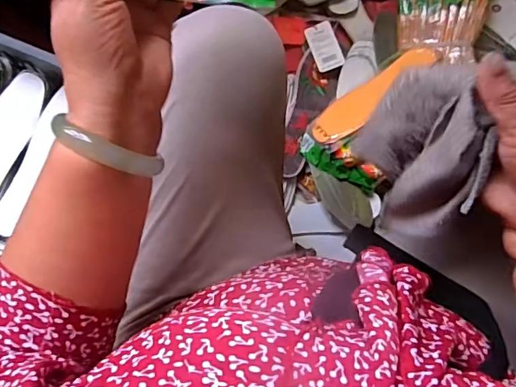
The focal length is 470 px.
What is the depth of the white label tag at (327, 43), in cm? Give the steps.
Edges: (315, 24), (333, 71)
True size ≈ 8.6 cm
Apparent size = sqrt((333 - 315)^2 + (71 - 24)^2) = 50 px
Depth = focal length * true size / apparent size = 470 * 8.6 / 50 = 80.8 cm
